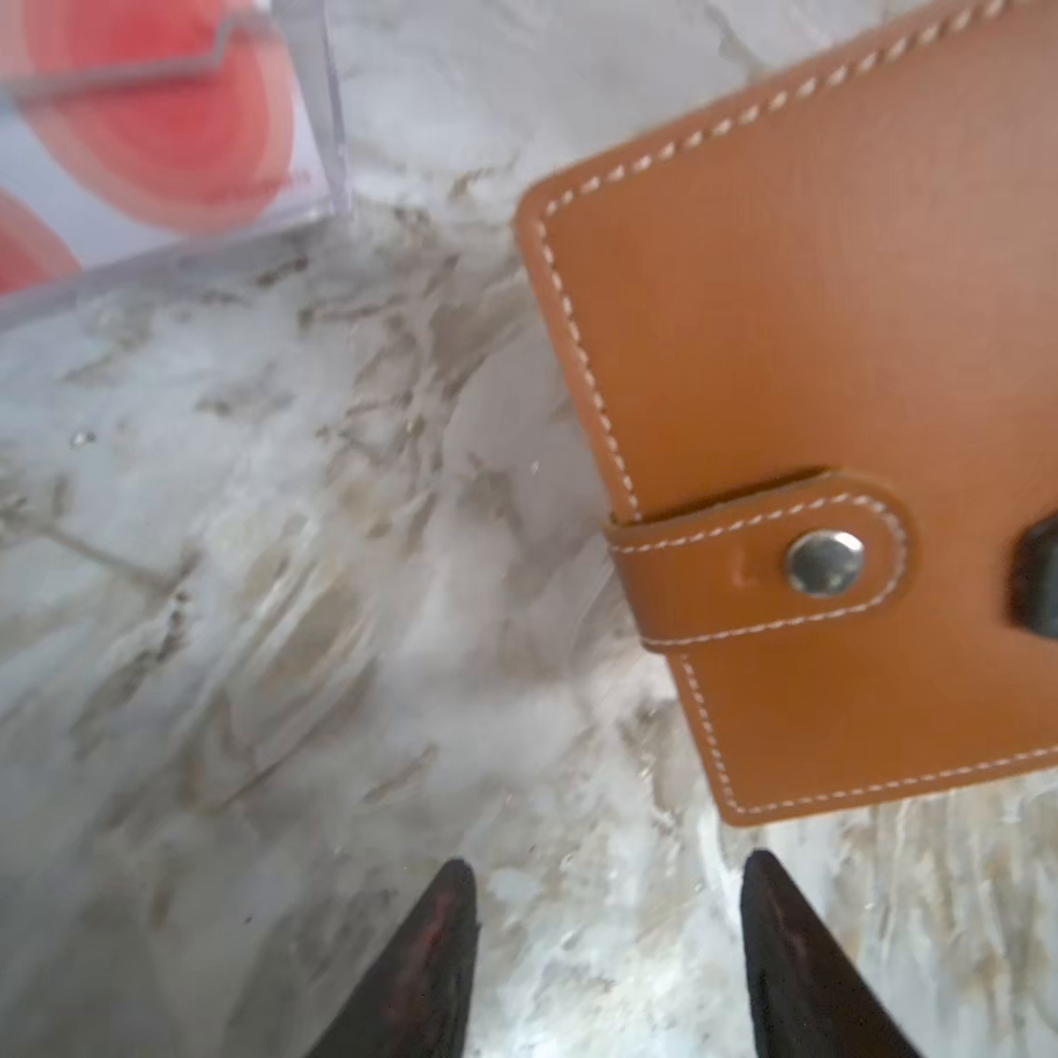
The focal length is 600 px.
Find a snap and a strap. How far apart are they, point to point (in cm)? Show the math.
Snap: at (827, 562), depth ~ 8.2 cm
Strap: at (688, 567), depth ~ 8.5 cm
Offset across the image ~ 1.9 cm
Depth offset = 8.5 - 8.2 = 0.3 cm
Straight-line distance = sqrt(offset across the image**2 + depth offset**2) = sqrt(1.9**2 + 0.3**2) = 1.9 cm
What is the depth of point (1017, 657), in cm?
9.1
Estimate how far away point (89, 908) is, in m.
0.107
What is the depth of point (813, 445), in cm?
7.9
